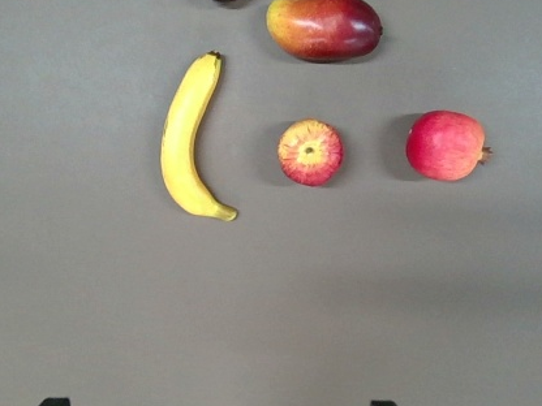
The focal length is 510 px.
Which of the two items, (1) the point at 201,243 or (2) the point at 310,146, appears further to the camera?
(1) the point at 201,243

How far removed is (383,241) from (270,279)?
0.145 m

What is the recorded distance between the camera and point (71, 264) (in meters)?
0.631

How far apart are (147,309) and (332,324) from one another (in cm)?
23.6

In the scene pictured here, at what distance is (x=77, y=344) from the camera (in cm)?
64.6

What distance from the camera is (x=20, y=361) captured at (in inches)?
25.73

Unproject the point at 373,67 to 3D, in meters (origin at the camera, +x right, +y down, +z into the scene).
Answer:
(0.114, -0.152, 0.583)

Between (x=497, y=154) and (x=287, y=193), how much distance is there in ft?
0.799

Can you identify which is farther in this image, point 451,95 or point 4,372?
point 4,372

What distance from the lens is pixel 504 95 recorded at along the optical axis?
581 mm

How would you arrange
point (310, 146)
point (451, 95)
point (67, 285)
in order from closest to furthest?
point (310, 146) → point (451, 95) → point (67, 285)

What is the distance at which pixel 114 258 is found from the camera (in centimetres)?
62.7

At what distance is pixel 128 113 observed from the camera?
0.602 metres

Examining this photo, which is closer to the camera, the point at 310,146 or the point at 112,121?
the point at 310,146

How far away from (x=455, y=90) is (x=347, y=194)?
0.546 feet

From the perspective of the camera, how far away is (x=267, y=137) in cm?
59.9

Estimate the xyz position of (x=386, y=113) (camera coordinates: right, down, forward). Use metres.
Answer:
(0.131, -0.101, 0.590)

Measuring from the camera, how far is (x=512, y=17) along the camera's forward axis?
1.866 ft

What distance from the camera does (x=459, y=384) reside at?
0.629 meters

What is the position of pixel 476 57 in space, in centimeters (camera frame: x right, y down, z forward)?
(22.6, -16.0, 57.6)

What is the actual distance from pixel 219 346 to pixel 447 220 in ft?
1.055

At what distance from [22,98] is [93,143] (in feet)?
0.330

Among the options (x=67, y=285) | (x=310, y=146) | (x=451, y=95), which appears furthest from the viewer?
(x=67, y=285)
